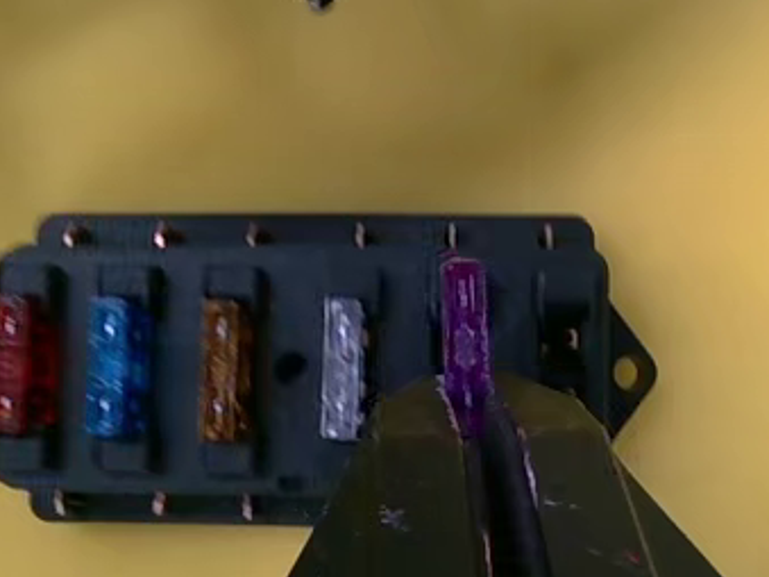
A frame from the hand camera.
[request] Tell me the move, in the camera's own directions (left/right, up/down, forward/back), that brings the red fuse at pixel [26, 346] to where the blue fuse at pixel [121, 328] is.
[reply] 14 mm to the right, then 3 mm up, then 0 mm forward
[request] To put the red fuse at pixel [26, 346] where the purple fuse at pixel [463, 278] is, should it go right or left in the photo?
1: right 2: left
[reply] 1: right
